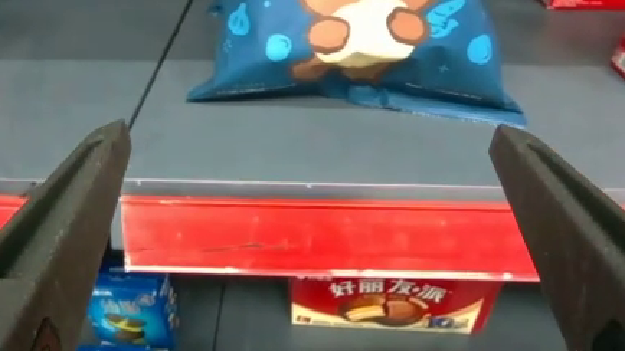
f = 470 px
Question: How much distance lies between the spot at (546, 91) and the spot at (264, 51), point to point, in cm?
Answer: I get 19.6 cm.

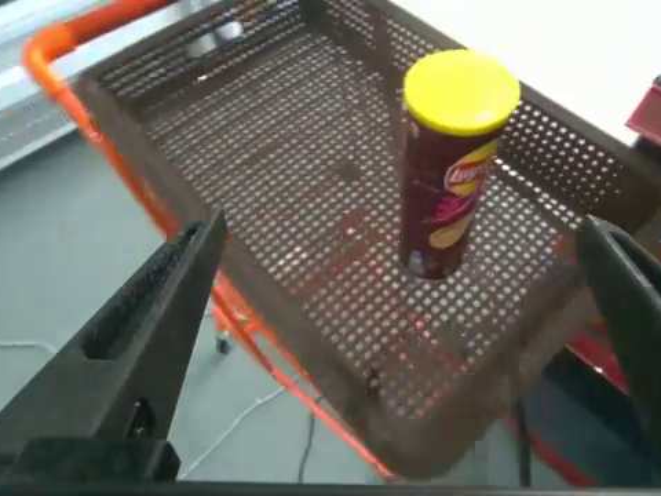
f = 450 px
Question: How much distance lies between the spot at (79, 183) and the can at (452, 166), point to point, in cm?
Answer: I get 158.5 cm.

